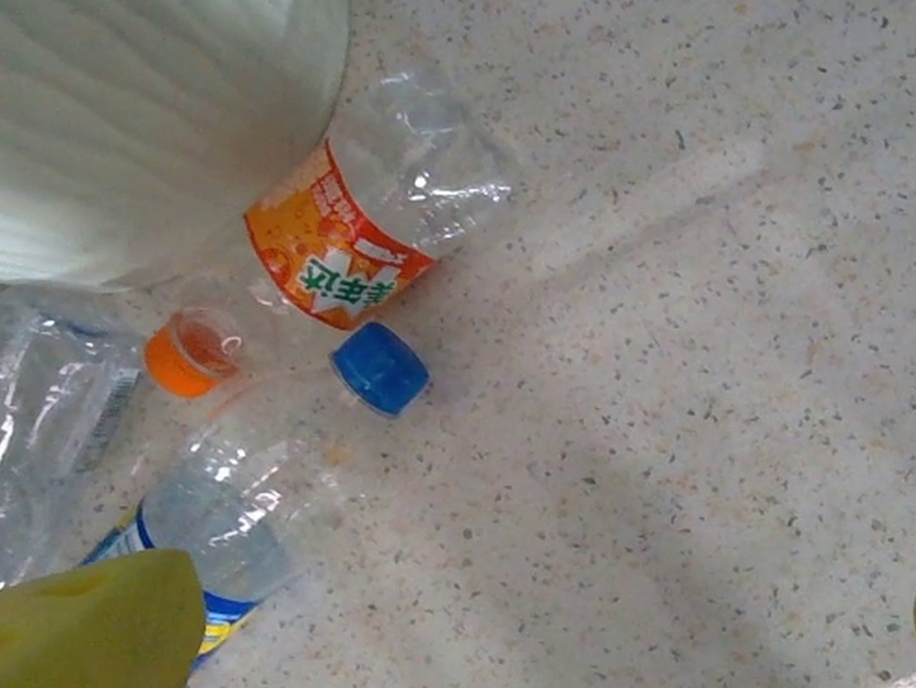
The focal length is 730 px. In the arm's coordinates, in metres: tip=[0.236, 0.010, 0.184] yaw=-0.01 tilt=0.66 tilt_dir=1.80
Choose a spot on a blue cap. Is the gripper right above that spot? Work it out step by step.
Blue cap: at (381, 368)
Spot straight below the gripper: (644, 495)
Error right in the picture ≈ -0.082 m
Error up in the picture ≈ 0.044 m
Picture right, in the arm's axes = (cos(yaw), sin(yaw)) = (cos(-0.01), sin(-0.01)) = (1.000, -0.010)
Picture up, in the arm's axes = (-sin(yaw), cos(yaw)) = (0.010, 1.000)
Move = error right × picture right + error up × picture up = -0.082 × (1.000, -0.010) + 0.044 × (0.010, 1.000) = (-0.082, 0.045) m
Target = tip + move = (0.236, 0.010) + (-0.082, 0.045) = (0.154, 0.055) m
Distance to move = √((-0.082)² + 0.045²) = 0.094 m
Lined up (within 0.02 m)? 0.094 ≥ 0.02, so no
